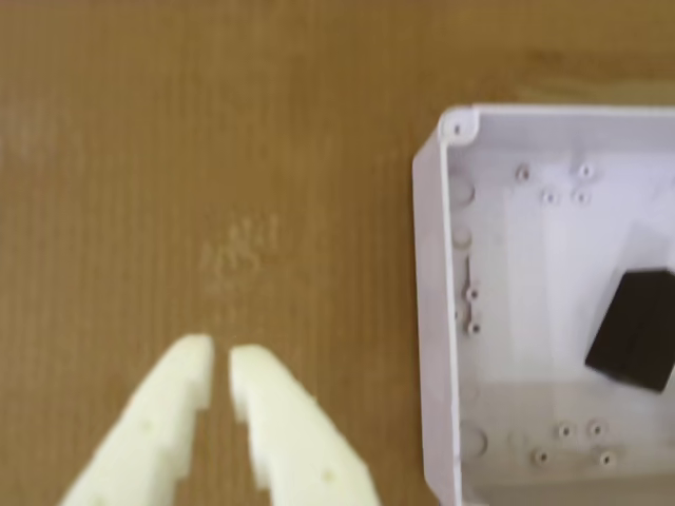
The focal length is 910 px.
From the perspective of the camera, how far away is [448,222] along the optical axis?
22.1 cm

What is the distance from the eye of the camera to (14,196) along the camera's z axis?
27.2 cm

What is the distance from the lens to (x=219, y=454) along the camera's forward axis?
0.243 metres

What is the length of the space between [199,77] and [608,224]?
13.5 centimetres

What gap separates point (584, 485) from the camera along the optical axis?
0.804ft

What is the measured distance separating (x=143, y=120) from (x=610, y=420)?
0.166m

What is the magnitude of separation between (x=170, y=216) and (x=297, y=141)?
46 mm

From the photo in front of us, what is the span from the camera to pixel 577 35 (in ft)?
0.981

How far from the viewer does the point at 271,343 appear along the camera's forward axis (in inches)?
10.07

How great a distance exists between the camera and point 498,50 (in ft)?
0.969

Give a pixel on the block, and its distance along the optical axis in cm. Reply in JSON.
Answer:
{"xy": [633, 330], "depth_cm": 25.0}

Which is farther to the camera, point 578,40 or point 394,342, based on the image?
point 578,40

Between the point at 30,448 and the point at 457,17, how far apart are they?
189mm

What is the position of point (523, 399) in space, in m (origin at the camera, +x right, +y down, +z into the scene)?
(0.052, 0.043, 0.252)

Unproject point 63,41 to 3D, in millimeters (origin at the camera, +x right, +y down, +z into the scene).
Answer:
(-88, -67, 289)

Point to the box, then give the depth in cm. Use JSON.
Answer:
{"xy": [435, 317], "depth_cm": 23.1}

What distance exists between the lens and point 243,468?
241 mm

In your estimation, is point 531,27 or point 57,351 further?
point 531,27
